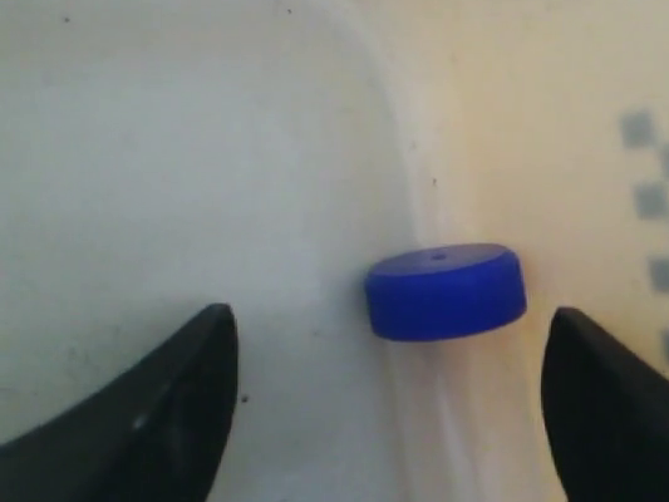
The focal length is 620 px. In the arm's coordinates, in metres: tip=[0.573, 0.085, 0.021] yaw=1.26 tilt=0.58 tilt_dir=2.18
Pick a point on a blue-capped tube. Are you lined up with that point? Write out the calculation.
Blue-capped tube: at (446, 291)
Going straight down, the gripper lands at: (370, 338)
Offset right in the image ~ 0.006 m
Offset up in the image ~ 0.011 m
Image right, in the arm's axes = (cos(yaw), sin(yaw)) = (cos(1.26), sin(1.26)) = (0.306, 0.952)
Image up, in the arm's axes = (-sin(yaw), cos(yaw)) = (-0.952, 0.306)
Move = offset right * image right + offset up * image up = 0.006 * (0.306, 0.952) + 0.011 * (-0.952, 0.306) = (-0.009, 0.009) m
Target = tip + move = (0.573, 0.085) + (-0.009, 0.009) = (0.564, 0.094) m
Length of the move = sqrt((-0.009)**2 + 0.009**2) = 0.013 m
Lined up (within 0.02 m)? 0.013 < 0.02, so yes
